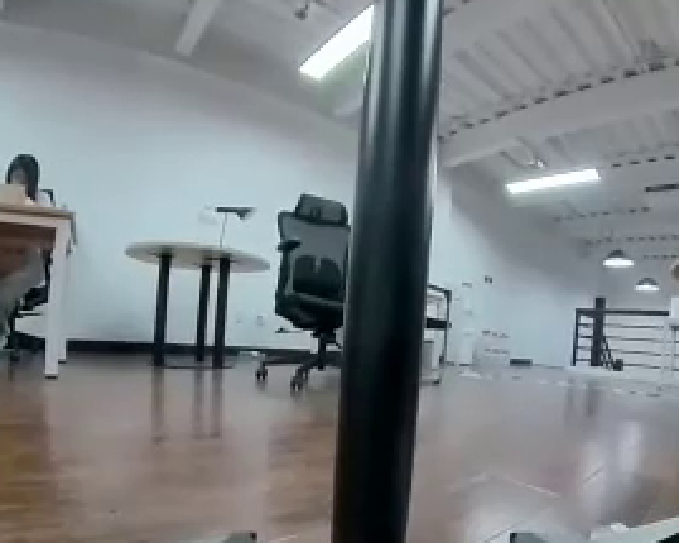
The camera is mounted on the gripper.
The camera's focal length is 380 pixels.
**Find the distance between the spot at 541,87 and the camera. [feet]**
11.3 ft

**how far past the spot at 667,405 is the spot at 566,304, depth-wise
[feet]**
14.6 ft

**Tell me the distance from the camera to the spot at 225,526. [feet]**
1.5 ft

